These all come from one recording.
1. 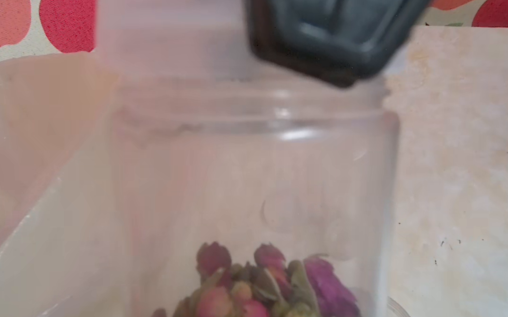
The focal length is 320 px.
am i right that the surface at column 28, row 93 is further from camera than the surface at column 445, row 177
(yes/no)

No

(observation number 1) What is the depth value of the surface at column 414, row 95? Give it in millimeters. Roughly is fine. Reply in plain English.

The camera's distance to the surface at column 414, row 95 comes out to 510 mm.

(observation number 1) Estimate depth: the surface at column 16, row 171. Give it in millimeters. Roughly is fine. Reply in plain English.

The z-distance from the camera to the surface at column 16, row 171 is 314 mm.

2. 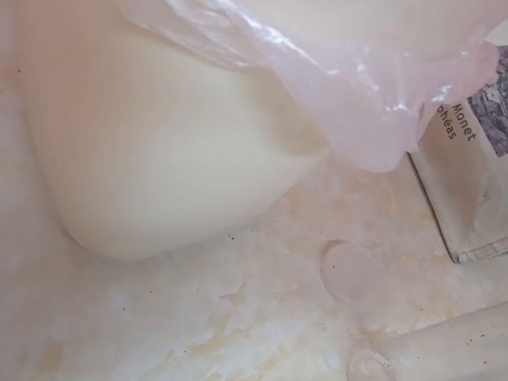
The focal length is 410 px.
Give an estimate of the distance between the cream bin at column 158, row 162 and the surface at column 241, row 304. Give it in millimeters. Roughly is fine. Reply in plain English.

A string stretched from the cream bin at column 158, row 162 to the surface at column 241, row 304 would measure 181 mm.

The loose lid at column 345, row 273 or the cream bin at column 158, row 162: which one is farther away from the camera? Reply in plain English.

For the loose lid at column 345, row 273 versus the cream bin at column 158, row 162, the deeper object is the loose lid.

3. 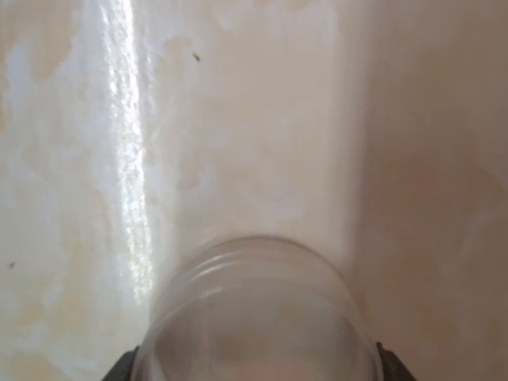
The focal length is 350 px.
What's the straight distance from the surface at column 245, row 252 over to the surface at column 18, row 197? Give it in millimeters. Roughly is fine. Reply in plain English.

The surface at column 245, row 252 and the surface at column 18, row 197 sit about 64 mm from each other.

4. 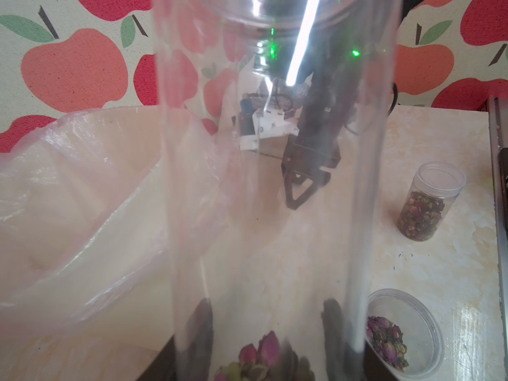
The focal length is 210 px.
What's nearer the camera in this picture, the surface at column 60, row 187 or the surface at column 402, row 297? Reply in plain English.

In the depth comparison of the surface at column 60, row 187 and the surface at column 402, row 297, the closer one is the surface at column 402, row 297.

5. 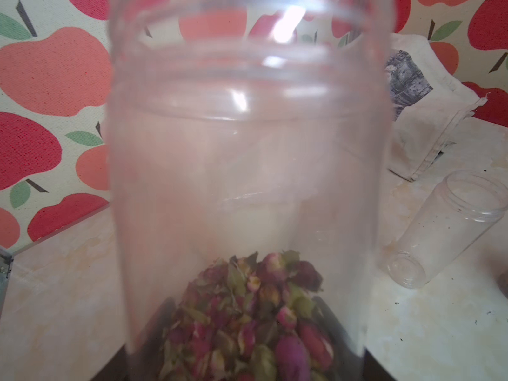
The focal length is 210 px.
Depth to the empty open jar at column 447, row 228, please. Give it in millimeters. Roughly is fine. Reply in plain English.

As far as I can tell, the empty open jar at column 447, row 228 is 243 mm from the camera.

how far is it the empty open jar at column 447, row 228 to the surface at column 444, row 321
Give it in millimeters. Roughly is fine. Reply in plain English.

Between the empty open jar at column 447, row 228 and the surface at column 444, row 321, the distance is 148 mm.

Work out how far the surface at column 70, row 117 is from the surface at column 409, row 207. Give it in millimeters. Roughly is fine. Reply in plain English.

Going straight from the surface at column 70, row 117 to the surface at column 409, row 207 covers 708 mm.

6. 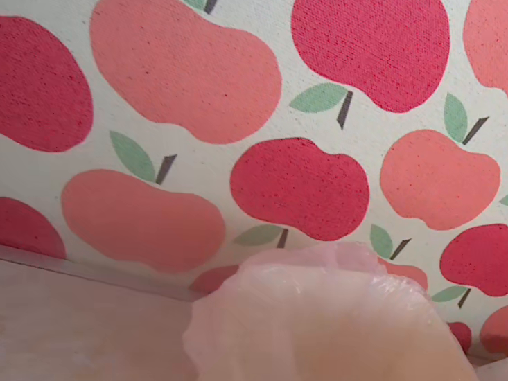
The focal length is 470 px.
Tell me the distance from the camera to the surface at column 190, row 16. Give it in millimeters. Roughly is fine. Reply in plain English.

Looking through the camera, the surface at column 190, row 16 is about 540 mm away.

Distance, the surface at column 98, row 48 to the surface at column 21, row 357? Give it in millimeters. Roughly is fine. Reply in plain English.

As the crow flies, the surface at column 98, row 48 to the surface at column 21, row 357 is 305 mm.

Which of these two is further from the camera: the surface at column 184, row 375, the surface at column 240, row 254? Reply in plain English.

Of the surface at column 184, row 375 and the surface at column 240, row 254, the camera is farther from the surface at column 240, row 254.

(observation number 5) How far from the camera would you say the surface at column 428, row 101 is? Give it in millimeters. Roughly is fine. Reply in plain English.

The depth at the surface at column 428, row 101 is 506 mm.

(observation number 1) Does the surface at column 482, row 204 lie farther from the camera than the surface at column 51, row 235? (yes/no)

Yes

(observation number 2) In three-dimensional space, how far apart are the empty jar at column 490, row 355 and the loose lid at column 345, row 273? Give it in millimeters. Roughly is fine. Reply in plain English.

The distance of the empty jar at column 490, row 355 from the loose lid at column 345, row 273 is about 163 mm.

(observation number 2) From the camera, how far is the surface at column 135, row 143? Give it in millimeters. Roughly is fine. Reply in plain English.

From the lens, the surface at column 135, row 143 is about 173 mm away.

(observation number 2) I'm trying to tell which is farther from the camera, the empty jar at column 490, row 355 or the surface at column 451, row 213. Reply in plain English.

Of the pair the empty jar at column 490, row 355 and the surface at column 451, row 213, the one farther out is the surface at column 451, row 213.

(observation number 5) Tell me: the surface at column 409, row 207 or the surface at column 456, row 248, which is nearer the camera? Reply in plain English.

For the surface at column 409, row 207 versus the surface at column 456, row 248, closer to the camera is the surface at column 456, row 248.

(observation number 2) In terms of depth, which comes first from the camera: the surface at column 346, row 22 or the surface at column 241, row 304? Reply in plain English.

Of the surface at column 346, row 22 and the surface at column 241, row 304, the shallower in depth is the surface at column 346, row 22.

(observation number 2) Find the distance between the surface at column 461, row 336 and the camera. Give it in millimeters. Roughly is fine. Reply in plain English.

The distance between the lens and the surface at column 461, row 336 is 261 mm.

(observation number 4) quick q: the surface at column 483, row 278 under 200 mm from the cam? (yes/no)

No

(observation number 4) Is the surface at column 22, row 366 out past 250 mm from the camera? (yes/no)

Yes

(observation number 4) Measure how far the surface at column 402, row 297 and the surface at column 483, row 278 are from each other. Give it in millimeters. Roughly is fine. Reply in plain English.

Measured in 3D, the distance from the surface at column 402, row 297 to the surface at column 483, row 278 is 208 mm.

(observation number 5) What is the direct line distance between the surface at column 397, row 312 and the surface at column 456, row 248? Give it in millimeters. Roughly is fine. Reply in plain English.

Measured in 3D, the distance from the surface at column 397, row 312 to the surface at column 456, row 248 is 121 mm.

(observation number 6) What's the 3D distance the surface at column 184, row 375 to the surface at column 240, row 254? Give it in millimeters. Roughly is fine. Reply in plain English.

The straight-line distance between the surface at column 184, row 375 and the surface at column 240, row 254 is 176 mm.

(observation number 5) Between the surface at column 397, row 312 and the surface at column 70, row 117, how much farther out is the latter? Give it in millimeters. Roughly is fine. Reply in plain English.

Seen from the camera, the surface at column 70, row 117 lies further off than the surface at column 397, row 312 by about 112 mm.

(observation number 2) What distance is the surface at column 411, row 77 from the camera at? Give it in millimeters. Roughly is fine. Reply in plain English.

As far as I can tell, the surface at column 411, row 77 is 147 mm from the camera.

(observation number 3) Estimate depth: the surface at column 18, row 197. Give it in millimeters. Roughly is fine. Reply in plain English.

The depth of the surface at column 18, row 197 is 95 mm.

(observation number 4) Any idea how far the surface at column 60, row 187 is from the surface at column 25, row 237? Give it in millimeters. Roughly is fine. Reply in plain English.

As the crow flies, the surface at column 60, row 187 to the surface at column 25, row 237 is 60 mm.

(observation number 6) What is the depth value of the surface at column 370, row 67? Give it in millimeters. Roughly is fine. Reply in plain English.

The depth of the surface at column 370, row 67 is 555 mm.

